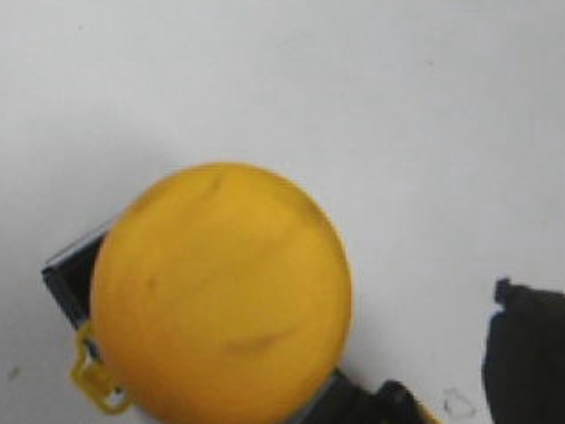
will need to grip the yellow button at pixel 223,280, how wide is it 0.039m
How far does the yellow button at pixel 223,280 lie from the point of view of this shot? 0.126m
